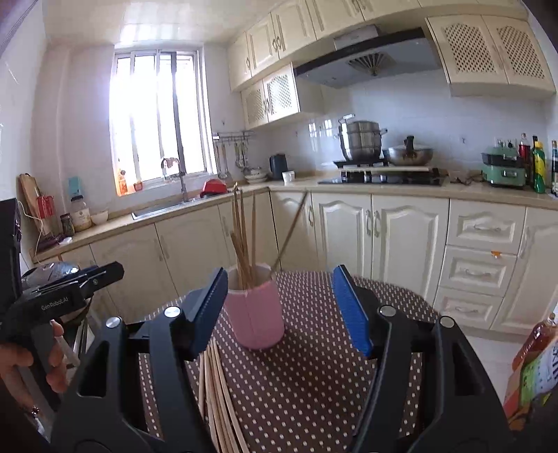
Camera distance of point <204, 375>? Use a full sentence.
Along the camera's viewing axis, point <204, 375> is 24.4 centimetres out.
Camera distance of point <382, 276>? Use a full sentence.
Along the camera's viewing axis, point <382, 276> is 116.4 centimetres out.
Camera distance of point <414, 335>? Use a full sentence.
Along the camera's viewing axis, point <414, 335> is 6.3 centimetres out.
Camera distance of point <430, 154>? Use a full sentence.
Along the camera's viewing axis, point <430, 154> is 100.6 centimetres out.
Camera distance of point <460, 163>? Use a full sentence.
Along the camera's viewing axis, point <460, 163> is 112.3 centimetres out.
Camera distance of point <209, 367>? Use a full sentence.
Along the camera's viewing axis, point <209, 367> is 25.7 centimetres out.
